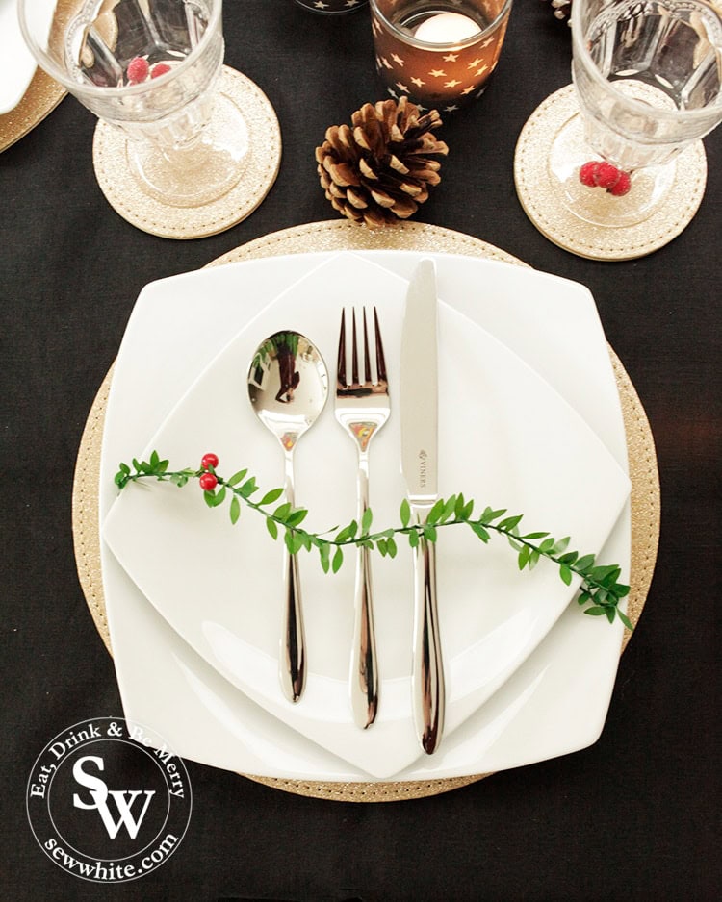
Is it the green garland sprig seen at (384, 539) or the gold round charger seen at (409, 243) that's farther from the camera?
the gold round charger

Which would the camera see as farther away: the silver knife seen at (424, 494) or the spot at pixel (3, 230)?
the spot at pixel (3, 230)

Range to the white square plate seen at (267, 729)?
22.7 in

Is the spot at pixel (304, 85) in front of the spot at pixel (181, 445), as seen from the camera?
no

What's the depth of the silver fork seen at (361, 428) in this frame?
23.8 in

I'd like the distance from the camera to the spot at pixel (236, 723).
22.7 in

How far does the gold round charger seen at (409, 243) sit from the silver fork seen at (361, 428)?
4.7 in

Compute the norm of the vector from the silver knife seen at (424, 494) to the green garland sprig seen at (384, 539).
1.5 in

